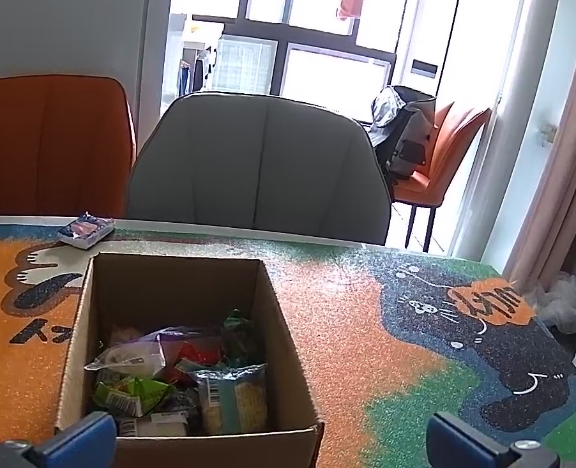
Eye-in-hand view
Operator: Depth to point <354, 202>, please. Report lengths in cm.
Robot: 87.3 centimetres
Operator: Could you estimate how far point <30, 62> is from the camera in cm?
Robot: 95.8 centimetres
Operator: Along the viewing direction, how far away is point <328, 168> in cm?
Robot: 88.6 centimetres
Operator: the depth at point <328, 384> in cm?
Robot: 44.4 centimetres
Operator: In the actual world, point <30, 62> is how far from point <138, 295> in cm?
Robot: 85.7 centimetres
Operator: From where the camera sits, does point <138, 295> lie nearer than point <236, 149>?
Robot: yep
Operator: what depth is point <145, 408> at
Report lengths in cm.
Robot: 31.4 centimetres
